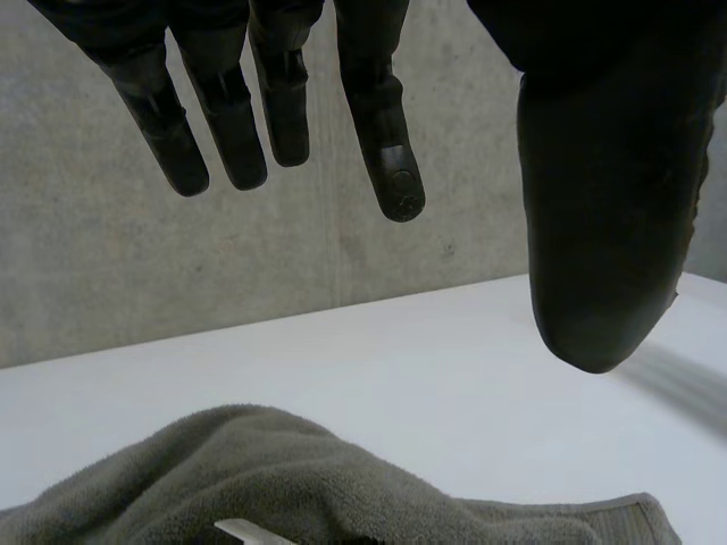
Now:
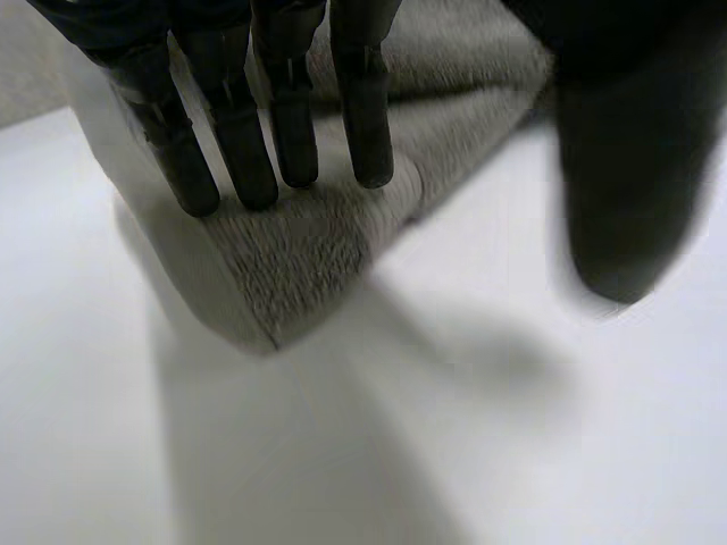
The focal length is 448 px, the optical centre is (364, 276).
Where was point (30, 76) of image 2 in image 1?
[74, 325]
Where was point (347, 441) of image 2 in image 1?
out of view
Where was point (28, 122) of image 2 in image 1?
[55, 362]
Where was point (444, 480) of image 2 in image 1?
out of view
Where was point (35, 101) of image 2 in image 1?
[70, 344]
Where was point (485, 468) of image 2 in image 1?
out of view
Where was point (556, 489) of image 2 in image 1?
out of view
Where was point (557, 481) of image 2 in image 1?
out of view
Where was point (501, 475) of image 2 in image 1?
out of view
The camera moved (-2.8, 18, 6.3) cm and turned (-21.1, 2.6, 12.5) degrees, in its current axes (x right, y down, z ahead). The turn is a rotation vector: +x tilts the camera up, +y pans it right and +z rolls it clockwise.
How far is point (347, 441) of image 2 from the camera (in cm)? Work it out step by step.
Same point in image 1: out of view, so can't triangulate
Depth by eye ≈ 21.1 cm
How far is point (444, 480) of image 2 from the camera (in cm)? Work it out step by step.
Same point in image 1: out of view, so can't triangulate
Depth by eye ≈ 19.8 cm
